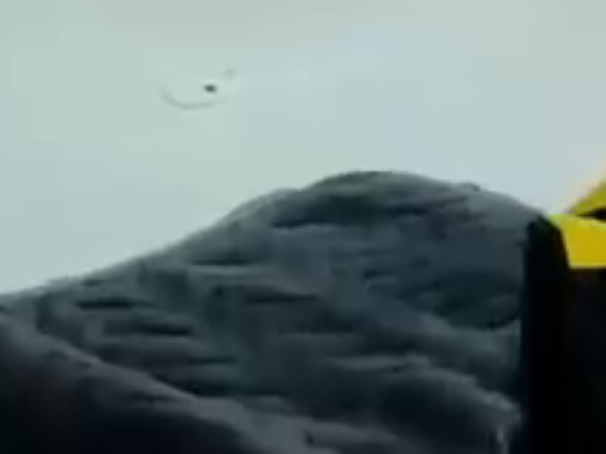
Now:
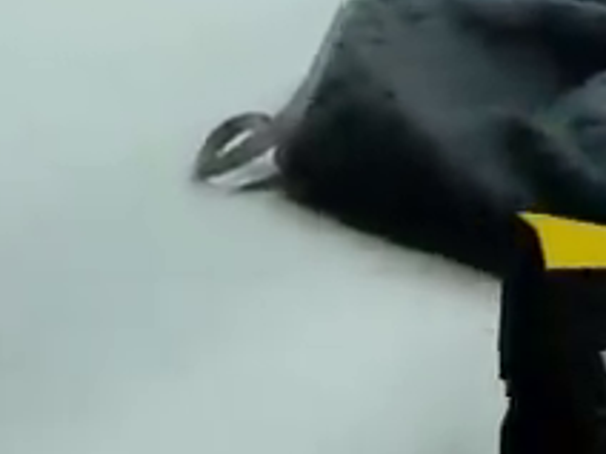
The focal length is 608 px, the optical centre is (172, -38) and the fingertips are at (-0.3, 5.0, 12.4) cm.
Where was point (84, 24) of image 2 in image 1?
[204, 160]
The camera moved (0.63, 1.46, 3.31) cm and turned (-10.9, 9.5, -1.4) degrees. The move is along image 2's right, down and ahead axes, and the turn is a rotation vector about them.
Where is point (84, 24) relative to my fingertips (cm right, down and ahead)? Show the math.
In image 1: (204, 160)
Lens distortion: too large to triangulate
Estimated depth ≈ 33.0 cm
Right of the camera = (x − centre x) × depth / focal length = (84 − 172) × 33.0 / 608 = -4.8 cm
Down from the camera = (y − centre y) × depth / focal length = (24 − (-38)) × 33.0 / 608 = 3.4 cm
From the fingertips = (right, down, depth) − fingertips = (-4.8, 3.4, 33.0) − (-0.3, 5.0, 12.4) = (-4.5, -1.6, 20.6) cm
Between the fingers? no
